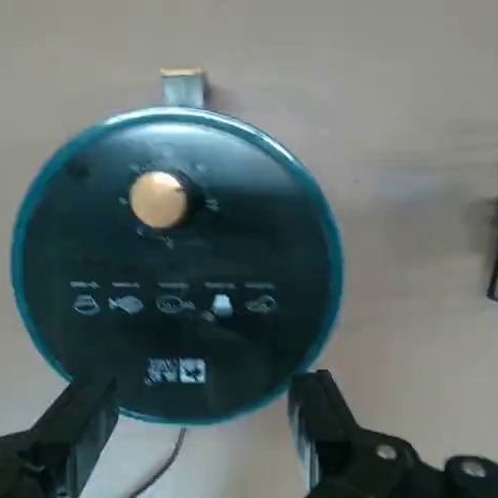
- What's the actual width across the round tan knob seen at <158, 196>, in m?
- Approx. 0.031 m
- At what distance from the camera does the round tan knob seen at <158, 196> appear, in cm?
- Approx. 21.7 cm
